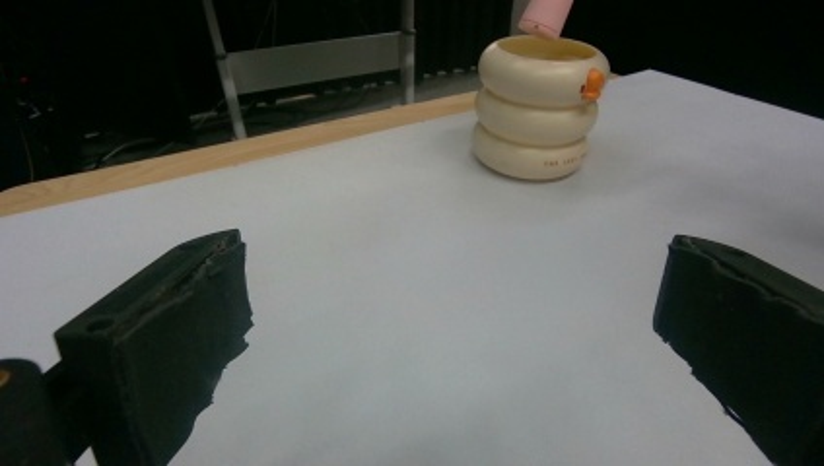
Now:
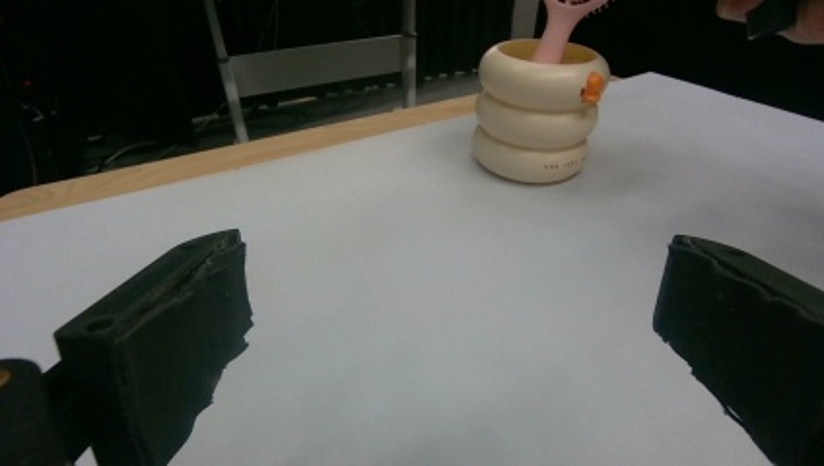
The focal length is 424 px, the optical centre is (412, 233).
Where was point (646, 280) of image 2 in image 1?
[645, 276]
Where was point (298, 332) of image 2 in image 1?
[298, 329]
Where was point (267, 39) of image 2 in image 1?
[265, 36]
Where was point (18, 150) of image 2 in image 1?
[15, 147]
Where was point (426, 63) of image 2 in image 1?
[425, 60]
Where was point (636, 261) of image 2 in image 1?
[635, 257]
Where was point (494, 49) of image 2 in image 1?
[494, 45]
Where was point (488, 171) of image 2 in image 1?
[488, 168]
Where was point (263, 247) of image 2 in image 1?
[261, 245]
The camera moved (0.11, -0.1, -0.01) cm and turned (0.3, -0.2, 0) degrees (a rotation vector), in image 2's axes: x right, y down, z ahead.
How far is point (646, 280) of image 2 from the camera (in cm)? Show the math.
In image 1: (645, 276)
Lens distortion: small
With the camera's turn undone = (645, 276) rotated by (-0.3, 0.2, 0) degrees = (647, 278)
Shift in y = 278 - 280 = -2 px, too small to triangulate
Depth by eye: about 27.0 cm
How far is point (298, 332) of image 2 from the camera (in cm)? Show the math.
In image 1: (298, 329)
Lens distortion: small
With the camera's turn undone = (298, 329) rotated by (-0.3, 0.2, 0) degrees = (299, 331)
Shift in x = 299 - 298 = 1 px, too small to triangulate
Depth by eye: about 23.4 cm
